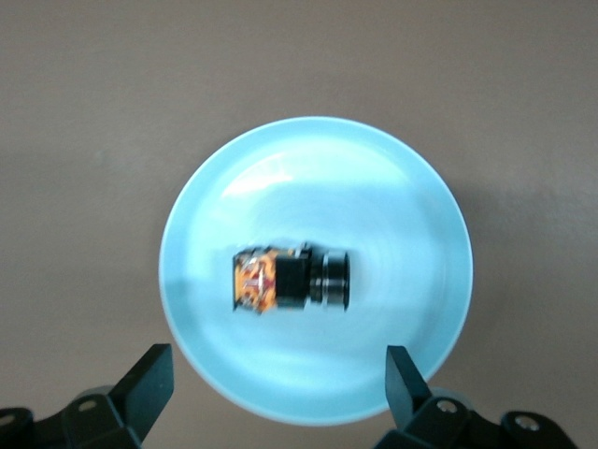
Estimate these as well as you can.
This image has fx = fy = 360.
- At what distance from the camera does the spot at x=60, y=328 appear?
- About 24.5 cm.
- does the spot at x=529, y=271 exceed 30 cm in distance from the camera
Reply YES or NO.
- NO.
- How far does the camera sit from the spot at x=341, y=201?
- About 21.9 cm.
